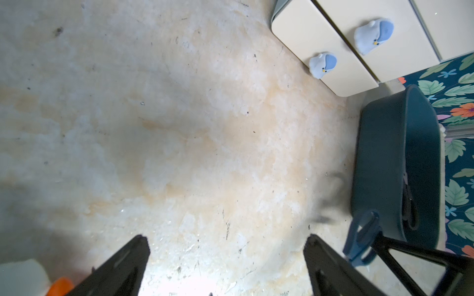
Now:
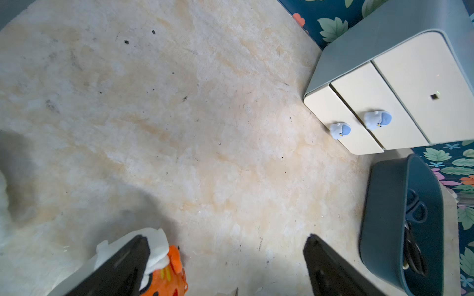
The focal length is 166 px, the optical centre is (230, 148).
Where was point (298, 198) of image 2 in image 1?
[275, 162]
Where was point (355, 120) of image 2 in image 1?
[342, 44]
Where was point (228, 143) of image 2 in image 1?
[157, 100]
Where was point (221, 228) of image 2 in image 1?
[164, 225]
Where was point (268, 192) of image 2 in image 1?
[232, 163]
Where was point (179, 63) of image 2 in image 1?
out of view
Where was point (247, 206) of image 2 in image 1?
[203, 187]
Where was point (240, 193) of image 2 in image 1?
[189, 171]
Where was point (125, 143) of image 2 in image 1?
out of view
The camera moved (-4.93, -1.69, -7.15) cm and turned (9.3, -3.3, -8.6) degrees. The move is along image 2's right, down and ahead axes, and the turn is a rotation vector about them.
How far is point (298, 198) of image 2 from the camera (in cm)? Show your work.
Match in image 1: (275, 162)
Lens distortion: small
With the camera's turn undone = (275, 162) rotated by (-9.3, 3.3, 8.6) degrees = (282, 198)
Shift in x = 282 - 298 = -16 px
Pixels from centre = 282 - 230 = 52 px
Depth = (focal length * move right - pixels from centre * move ahead) / shift = (166 * (-4.93) - 52 * (-7.15)) / (-16) = (-818.38 - (-371.8)) / (-16) = -446.58 / (-16) = 27.9 cm
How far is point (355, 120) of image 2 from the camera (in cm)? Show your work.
Match in image 1: (342, 44)
Lens distortion: small, but non-square pixels can throw off triangulation
Depth by eye: about 27.7 cm
